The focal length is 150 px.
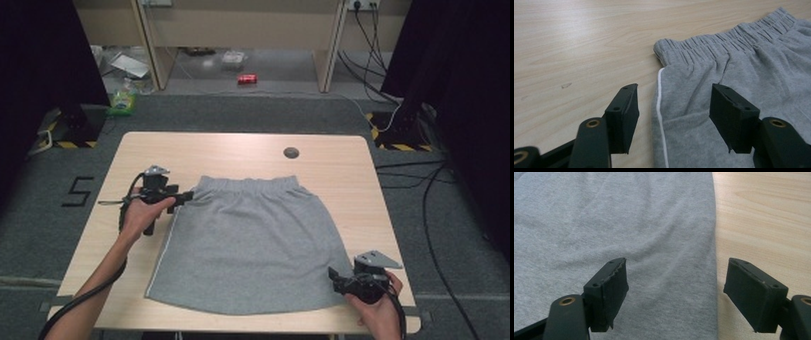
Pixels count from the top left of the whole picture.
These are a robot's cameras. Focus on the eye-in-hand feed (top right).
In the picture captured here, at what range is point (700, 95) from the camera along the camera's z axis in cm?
15.9

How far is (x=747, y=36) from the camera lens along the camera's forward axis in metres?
0.22

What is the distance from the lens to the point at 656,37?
0.20 metres

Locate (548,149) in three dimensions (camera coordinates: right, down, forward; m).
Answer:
(-0.087, 0.051, 0.116)

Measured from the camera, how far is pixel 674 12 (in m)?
0.24

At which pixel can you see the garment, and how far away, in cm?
[724, 70], 18.6 cm

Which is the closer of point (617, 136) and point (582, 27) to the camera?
point (617, 136)

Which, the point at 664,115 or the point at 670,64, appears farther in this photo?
the point at 670,64

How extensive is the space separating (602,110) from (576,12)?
14.6 cm

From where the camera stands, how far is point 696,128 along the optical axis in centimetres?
13.2

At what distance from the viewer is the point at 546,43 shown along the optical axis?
166 mm

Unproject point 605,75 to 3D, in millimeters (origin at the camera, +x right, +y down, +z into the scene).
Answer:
(-60, -9, 159)

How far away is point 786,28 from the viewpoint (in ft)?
0.81

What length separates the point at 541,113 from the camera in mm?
128

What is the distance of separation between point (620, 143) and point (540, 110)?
102 millimetres

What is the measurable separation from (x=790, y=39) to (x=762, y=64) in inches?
3.43

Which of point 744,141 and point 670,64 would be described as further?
point 670,64

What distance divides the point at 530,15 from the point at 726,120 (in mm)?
242
